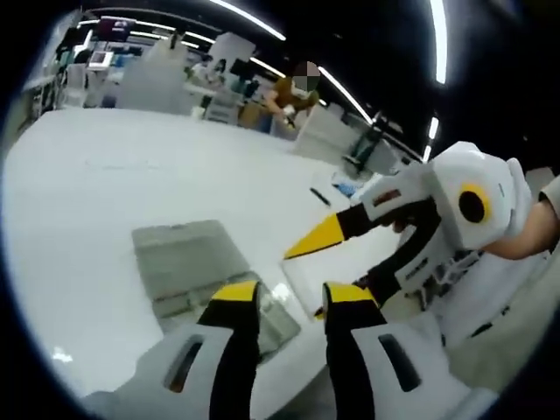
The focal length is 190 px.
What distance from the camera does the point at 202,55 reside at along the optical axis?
8.916ft

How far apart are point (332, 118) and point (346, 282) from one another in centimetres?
117.5

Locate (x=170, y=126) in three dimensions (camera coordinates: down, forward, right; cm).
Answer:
(-35.2, 67.0, -54.1)

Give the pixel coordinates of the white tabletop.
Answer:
[105, 192]

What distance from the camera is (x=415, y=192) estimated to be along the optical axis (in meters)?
0.124

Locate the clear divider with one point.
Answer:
(306, 280)

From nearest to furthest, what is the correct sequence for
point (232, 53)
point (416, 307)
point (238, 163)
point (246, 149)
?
point (238, 163)
point (246, 149)
point (416, 307)
point (232, 53)

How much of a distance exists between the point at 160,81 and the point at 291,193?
1024 millimetres

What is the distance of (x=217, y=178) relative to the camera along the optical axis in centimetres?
51.7

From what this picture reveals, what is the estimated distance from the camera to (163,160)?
443 mm

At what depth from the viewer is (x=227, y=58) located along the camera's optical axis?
303.7cm

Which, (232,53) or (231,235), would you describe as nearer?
(231,235)

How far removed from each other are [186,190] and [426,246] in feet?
1.517

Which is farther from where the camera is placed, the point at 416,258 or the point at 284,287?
the point at 284,287

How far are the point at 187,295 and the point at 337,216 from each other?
19.6cm

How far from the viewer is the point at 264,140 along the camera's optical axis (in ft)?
3.952

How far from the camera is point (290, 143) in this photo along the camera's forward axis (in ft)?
5.204

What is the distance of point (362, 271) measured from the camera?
1.591ft

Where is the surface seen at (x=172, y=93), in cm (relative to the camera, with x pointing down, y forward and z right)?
(-69.3, 84.4, -72.7)
